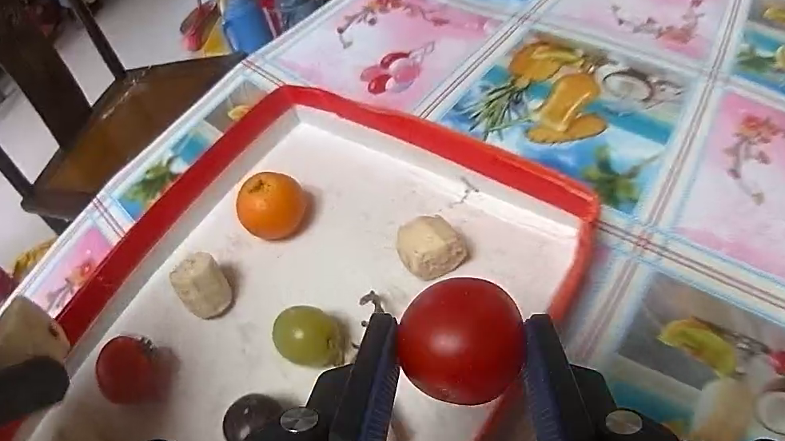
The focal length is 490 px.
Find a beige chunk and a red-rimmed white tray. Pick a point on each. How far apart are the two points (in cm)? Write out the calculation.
Beige chunk: pixel (429, 248), depth ≈ 19.6 cm
Red-rimmed white tray: pixel (372, 169), depth ≈ 25.7 cm
Offset in the image plane ≈ 4.9 cm
Depth offset = 25.7 − 19.6 = 6.1 cm
Distance = √(offset in the image plane² + depth offset²) = √(4.9² + 6.1²) = 7.8 cm
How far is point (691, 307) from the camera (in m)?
0.188
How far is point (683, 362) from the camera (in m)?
0.174
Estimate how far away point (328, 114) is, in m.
0.268
